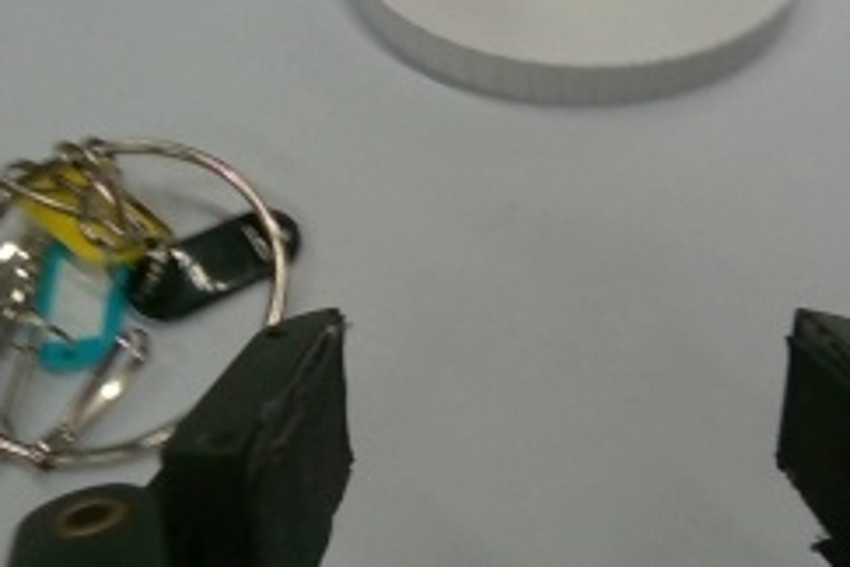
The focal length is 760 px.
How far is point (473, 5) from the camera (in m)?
0.251
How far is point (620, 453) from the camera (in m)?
0.182
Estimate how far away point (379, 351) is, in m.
0.196
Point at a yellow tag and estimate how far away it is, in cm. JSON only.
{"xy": [99, 239], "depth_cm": 20.3}
